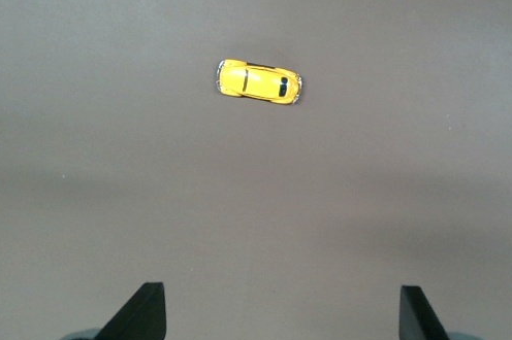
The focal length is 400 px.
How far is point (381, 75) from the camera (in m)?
0.556
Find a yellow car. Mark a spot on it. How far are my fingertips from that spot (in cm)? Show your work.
Where the fingertips would meet: at (286, 294), depth ≈ 16.4 cm
Yellow car: at (240, 77), depth ≈ 51.6 cm
Ahead = object depth − fingertip depth = 51.6 − 16.4 = 35.2 cm
Right of the fingertips ≈ -8.3 cm
Down from the fingertips ≈ -15.2 cm
Distance = √(ahead² + right² + down²) = √(35.2² + (-8.3)² + (-15.2)²) = 39.2 cm
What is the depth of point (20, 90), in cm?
54.2
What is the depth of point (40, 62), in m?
0.537
